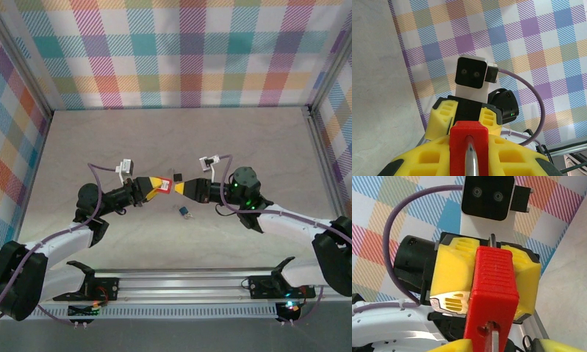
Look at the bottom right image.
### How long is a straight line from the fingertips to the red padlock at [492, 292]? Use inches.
The separation between the fingertips and the red padlock at [492, 292] measures 0.9 inches.

